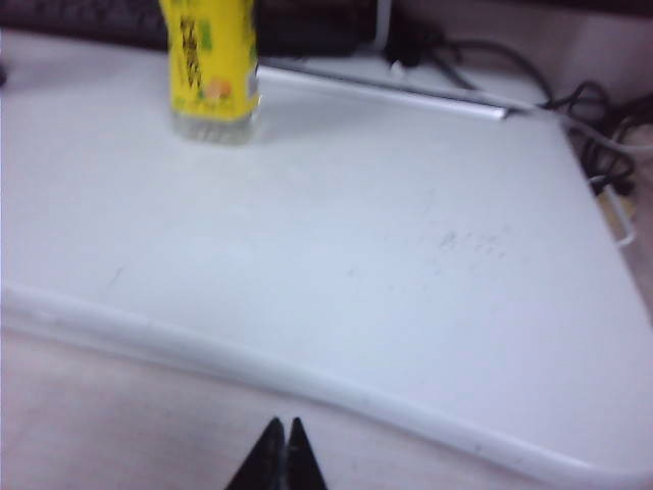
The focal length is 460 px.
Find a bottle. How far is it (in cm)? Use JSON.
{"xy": [211, 35], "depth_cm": 27.5}
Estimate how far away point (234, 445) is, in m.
0.17
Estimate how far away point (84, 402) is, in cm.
17.8
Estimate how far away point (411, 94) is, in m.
0.42
